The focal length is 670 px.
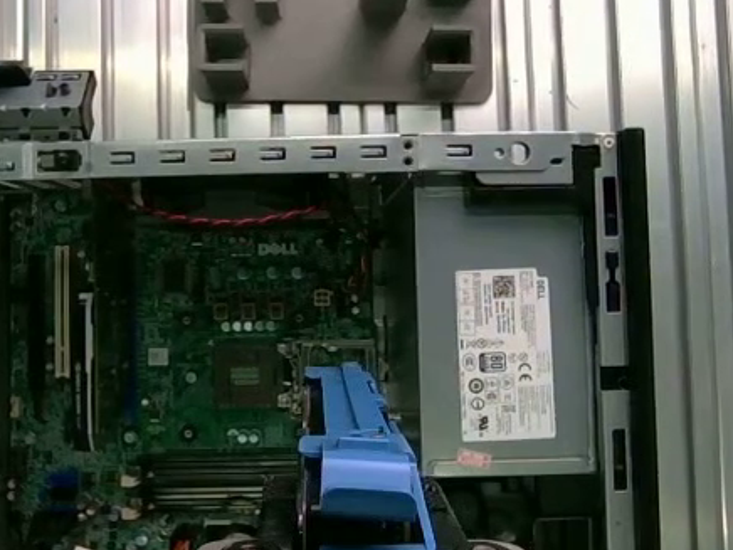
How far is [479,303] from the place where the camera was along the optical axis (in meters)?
0.31

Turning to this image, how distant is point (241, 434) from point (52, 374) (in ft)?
0.43

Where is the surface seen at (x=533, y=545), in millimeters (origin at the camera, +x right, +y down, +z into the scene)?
(76, 123, 315)

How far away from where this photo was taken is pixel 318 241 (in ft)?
1.44

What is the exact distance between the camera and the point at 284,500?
138mm

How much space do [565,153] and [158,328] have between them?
27.9 cm

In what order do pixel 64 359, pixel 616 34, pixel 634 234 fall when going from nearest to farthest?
pixel 634 234 → pixel 64 359 → pixel 616 34

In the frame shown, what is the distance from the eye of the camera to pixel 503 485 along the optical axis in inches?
18.08

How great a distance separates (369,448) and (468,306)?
0.569 ft

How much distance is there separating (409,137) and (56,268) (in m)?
0.27

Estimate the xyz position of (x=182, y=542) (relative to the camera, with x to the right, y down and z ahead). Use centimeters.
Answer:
(-11.7, 16.9, 41.9)

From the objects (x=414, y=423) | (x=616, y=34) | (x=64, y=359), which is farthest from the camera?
(x=616, y=34)

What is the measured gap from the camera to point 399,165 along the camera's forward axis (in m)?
0.29

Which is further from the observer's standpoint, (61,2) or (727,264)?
(727,264)

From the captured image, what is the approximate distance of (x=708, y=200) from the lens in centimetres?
48.0

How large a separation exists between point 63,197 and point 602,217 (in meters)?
0.33

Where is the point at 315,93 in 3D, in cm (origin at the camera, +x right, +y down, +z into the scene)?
(-3.5, -12.5, 44.9)

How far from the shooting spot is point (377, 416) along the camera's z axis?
178mm

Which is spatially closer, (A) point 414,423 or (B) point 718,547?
(A) point 414,423

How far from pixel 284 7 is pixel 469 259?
246mm

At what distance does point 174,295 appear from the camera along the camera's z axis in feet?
1.43

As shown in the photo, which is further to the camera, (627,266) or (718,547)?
(718,547)

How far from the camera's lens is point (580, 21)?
47.3 cm
